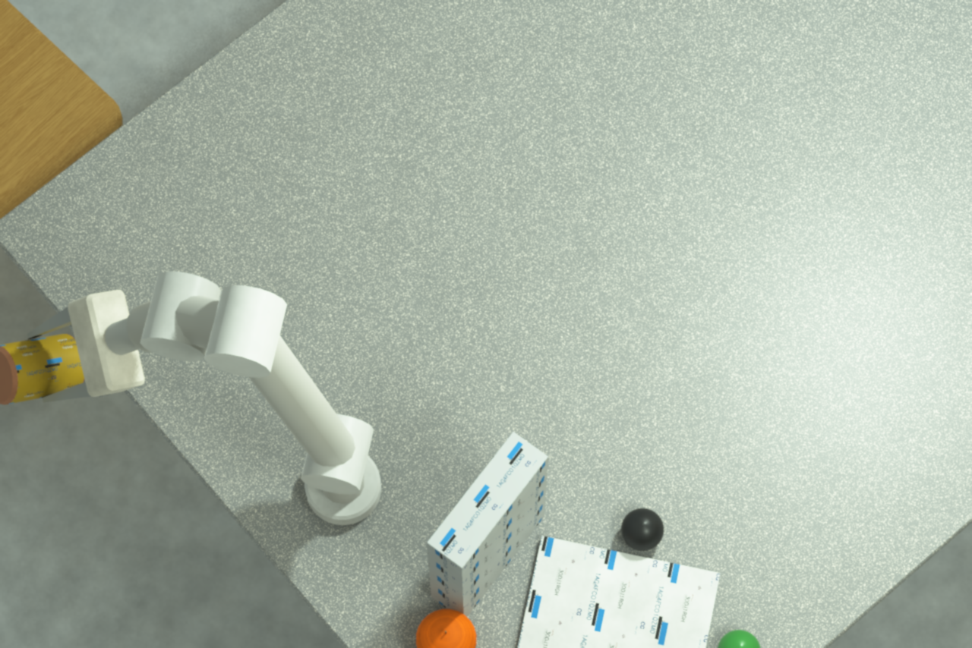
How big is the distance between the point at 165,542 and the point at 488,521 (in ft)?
4.49

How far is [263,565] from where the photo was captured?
4.78 meters

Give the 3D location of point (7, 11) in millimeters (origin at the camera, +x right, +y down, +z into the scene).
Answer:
(-759, -498, 4601)

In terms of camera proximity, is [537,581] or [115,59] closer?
[537,581]

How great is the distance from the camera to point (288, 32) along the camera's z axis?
4.07 metres

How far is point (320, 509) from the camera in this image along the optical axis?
3.81m

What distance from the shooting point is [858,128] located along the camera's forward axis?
401.7 cm

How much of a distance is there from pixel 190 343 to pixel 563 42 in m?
0.96

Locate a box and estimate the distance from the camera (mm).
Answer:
[487, 525], 3539 mm

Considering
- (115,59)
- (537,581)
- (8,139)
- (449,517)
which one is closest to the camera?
(449,517)

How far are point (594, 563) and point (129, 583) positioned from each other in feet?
4.00

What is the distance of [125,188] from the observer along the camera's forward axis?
3.99 m

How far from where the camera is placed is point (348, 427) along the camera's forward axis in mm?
3665

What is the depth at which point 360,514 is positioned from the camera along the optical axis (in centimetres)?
380.7

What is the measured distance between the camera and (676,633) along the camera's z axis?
3.77 metres

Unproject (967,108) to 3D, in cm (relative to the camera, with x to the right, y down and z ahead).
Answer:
(66.9, -29.9, 402.6)

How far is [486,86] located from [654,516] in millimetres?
671

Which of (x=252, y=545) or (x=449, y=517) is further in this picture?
(x=252, y=545)
